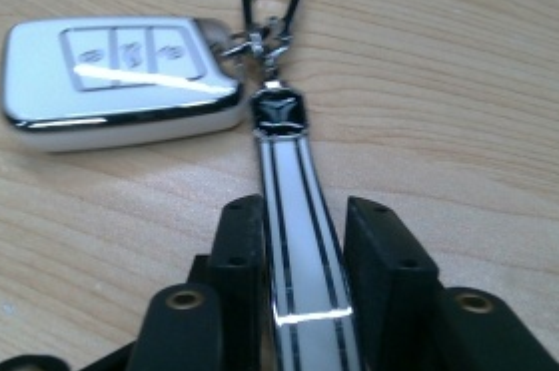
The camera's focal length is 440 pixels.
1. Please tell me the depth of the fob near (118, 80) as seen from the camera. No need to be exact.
About 12 centimeters
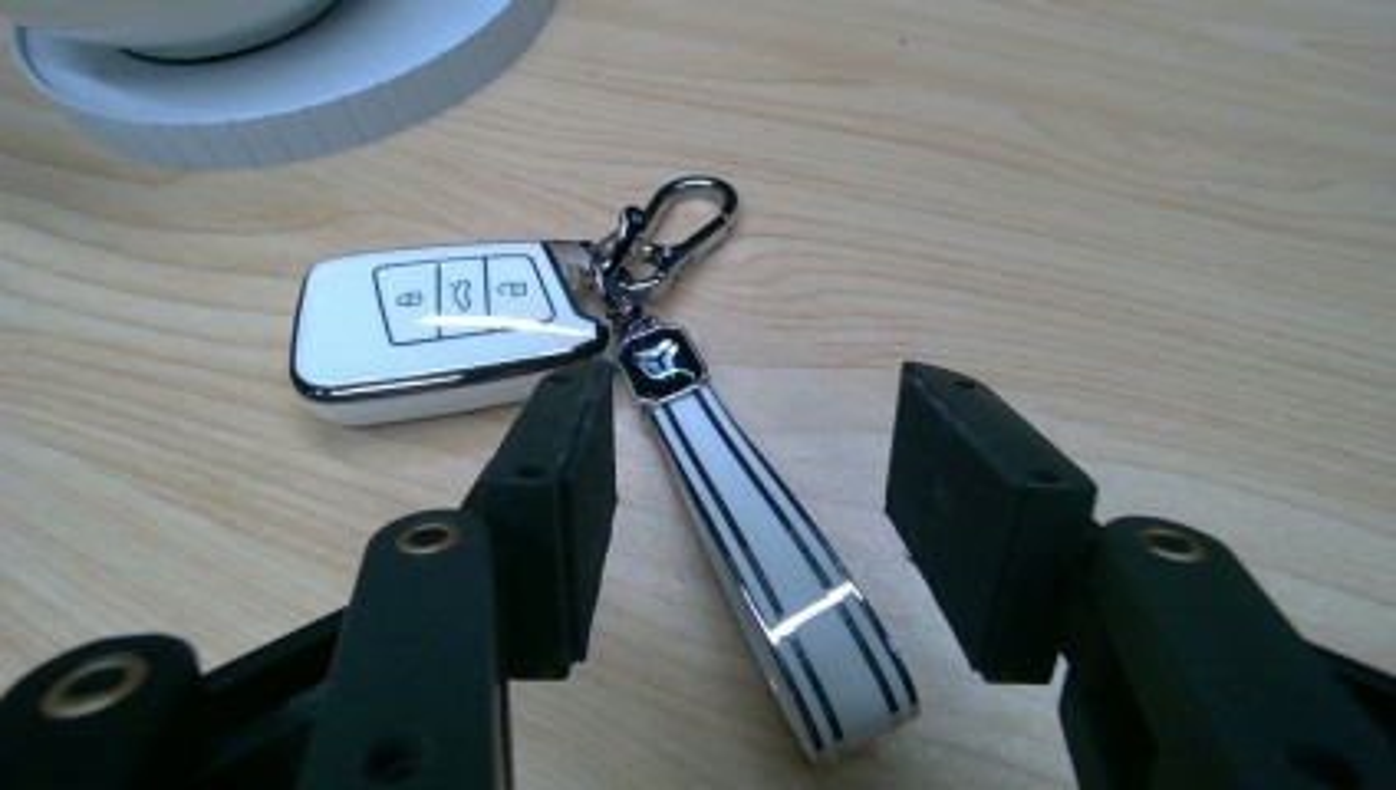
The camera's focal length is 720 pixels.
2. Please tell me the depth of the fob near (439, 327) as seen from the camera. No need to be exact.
About 15 centimeters
